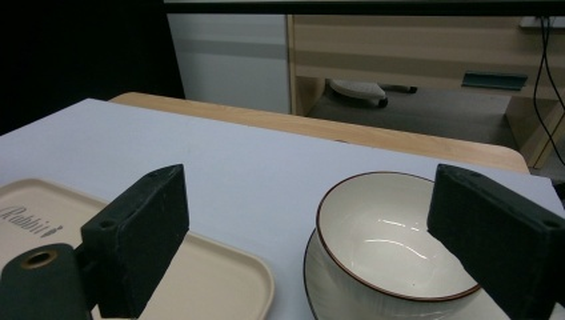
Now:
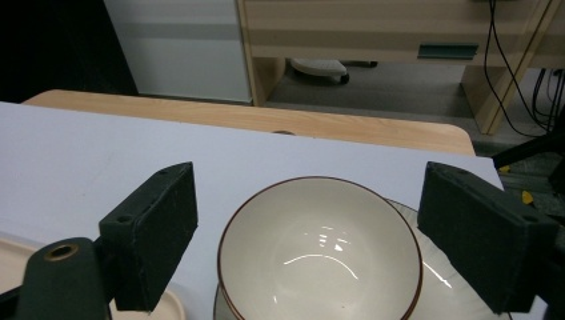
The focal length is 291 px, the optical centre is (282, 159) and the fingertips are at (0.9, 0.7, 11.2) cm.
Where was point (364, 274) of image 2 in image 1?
[432, 260]
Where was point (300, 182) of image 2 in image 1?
[378, 174]
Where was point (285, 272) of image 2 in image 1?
[361, 253]
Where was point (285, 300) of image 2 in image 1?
[363, 275]
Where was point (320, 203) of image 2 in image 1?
[394, 195]
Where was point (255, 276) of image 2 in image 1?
[337, 251]
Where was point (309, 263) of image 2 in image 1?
[382, 247]
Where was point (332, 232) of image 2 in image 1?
[402, 222]
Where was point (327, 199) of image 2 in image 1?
[400, 192]
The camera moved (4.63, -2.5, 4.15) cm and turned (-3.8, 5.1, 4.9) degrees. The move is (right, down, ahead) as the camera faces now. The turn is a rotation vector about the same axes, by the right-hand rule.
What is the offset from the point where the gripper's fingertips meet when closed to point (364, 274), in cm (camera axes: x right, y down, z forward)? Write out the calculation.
Match in image 1: (432, 260)
Lens distortion: small
With the camera's turn undone = (432, 260) rotated by (3.8, -5.1, -4.9) degrees = (405, 224)
Shift in y = 224 - 274 = -50 px
Pixels from centre = 224 - 159 = 65 px
Depth = (focal length * move down - pixels from centre * move ahead) / shift = (291 * (-2.5) - 65 * 4.15) / (-50) = (-727.5 - 269.75) / (-50) = -997.25 / (-50) = 19.9 cm
Right of the camera = (x - centre x) * depth / focal length = (364 - 282) * 19.9 / 291 = 5.6 cm
Down from the camera = (y - centre y) * depth / focal length = (274 - 159) * 19.9 / 291 = 7.9 cm
Offset = (right, down, depth) - fingertips = (5.6, 7.9, 19.9) - (0.9, 0.7, 11.2) = (4.7, 7.2, 8.7) cm
Between the fingers? no
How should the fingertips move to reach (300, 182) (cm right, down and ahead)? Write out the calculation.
Match in image 1: (378, 174)
Lens distortion: small
With the camera's turn undone = (378, 174) rotated by (3.8, -5.1, -4.9) degrees = (350, 148)
Shift in x = 350 - 300 = 50 px
Pixels from centre = 350 - 282 = 68 px
Depth = (focal length * move right - pixels from centre * move ahead) / shift = (291 * 4.63 - 68 * 4.15) / 50 = (1347.33 - 282.2) / 50 = 1065.13 / 50 = 21.3 cm
Right of the camera = (x - centre x) * depth / focal length = (300 - 282) * 21.3 / 291 = 1.3 cm
Down from the camera = (y - centre y) * depth / focal length = (182 - 159) * 21.3 / 291 = 1.7 cm
Offset = (right, down, depth) - fingertips = (1.3, 1.7, 21.3) - (0.9, 0.7, 11.2) = (0.4, 1.0, 10.1) cm
Between the fingers? no
